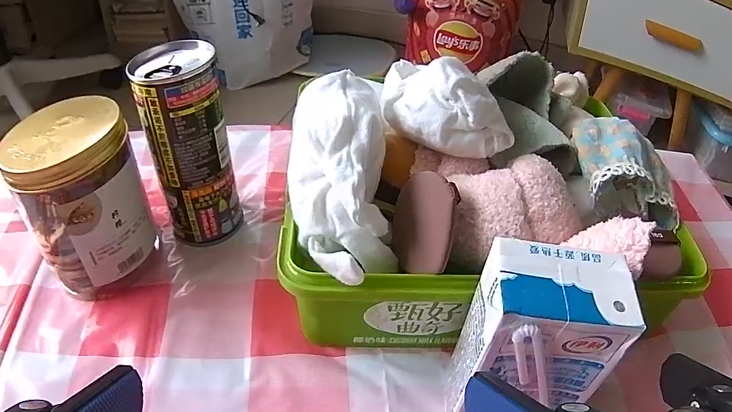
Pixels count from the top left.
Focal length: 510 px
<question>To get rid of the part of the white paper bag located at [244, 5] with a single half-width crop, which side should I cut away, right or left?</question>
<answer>left</answer>
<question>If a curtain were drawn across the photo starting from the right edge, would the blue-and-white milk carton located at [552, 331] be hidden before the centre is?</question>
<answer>yes</answer>
